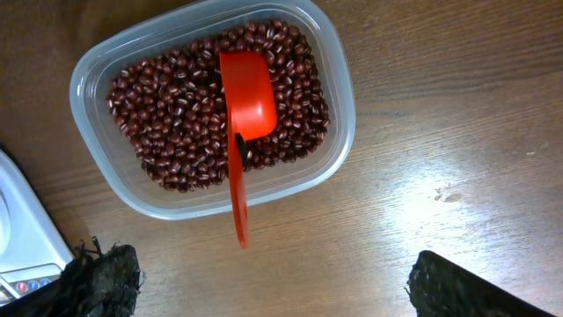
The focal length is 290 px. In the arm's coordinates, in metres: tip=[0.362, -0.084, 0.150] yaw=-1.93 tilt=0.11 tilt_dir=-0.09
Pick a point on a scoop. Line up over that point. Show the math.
Scoop: pixel (244, 74)
Where the gripper would land: (284, 157)
Error right in the picture ≈ -0.023 m
Error up in the picture ≈ 0.056 m
Picture right, in the arm's axes = (cos(yaw), sin(yaw)) = (cos(-1.93), sin(-1.93)) = (-0.352, -0.936)
Picture up, in the arm's axes = (-sin(yaw), cos(yaw)) = (0.936, -0.352)
Move = error right × picture right + error up × picture up = -0.023 × (-0.352, -0.936) + 0.056 × (0.936, -0.352) = (0.061, 0.002) m
Target = tip + move = (0.362, -0.084) + (0.061, 0.002) = (0.423, -0.082) m
Length of the move = √(0.061² + 0.002²) = 0.061 m
Lined up before the move (within 0.02 m)? 0.061 ≥ 0.02, so no
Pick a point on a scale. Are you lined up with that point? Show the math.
Scale: pixel (36, 255)
Where the gripper would land: (284, 157)
Error right in the picture ≈ -0.239 m
Error up in the picture ≈ -0.115 m
Picture right, in the arm's axes = (cos(yaw), sin(yaw)) = (cos(-1.93), sin(-1.93)) = (-0.352, -0.936)
Picture up, in the arm's axes = (-sin(yaw), cos(yaw)) = (0.936, -0.352)
Move = error right × picture right + error up × picture up = -0.239 × (-0.352, -0.936) + (-0.115) × (0.936, -0.352) = (-0.024, 0.264) m
Target = tip + move = (0.362, -0.084) + (-0.024, 0.264) = (0.338, 0.180) m
Length of the move = √((-0.024)² + 0.264²) = 0.265 m
Lined up (within 0.02 m)? 0.265 ≥ 0.02, so no
